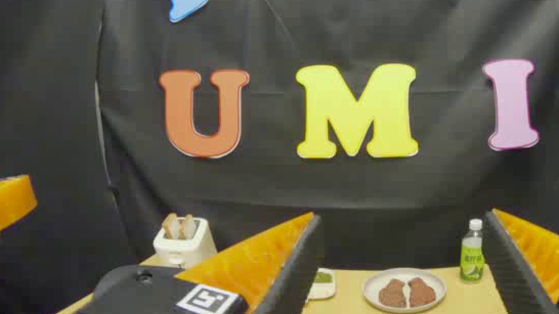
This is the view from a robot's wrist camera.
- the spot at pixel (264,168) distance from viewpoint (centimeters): 100.1
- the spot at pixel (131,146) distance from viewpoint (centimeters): 101.6
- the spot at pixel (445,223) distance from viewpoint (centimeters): 88.3
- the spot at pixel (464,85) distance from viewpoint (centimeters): 81.7
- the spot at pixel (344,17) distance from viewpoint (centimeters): 88.3
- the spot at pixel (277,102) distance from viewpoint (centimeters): 96.4
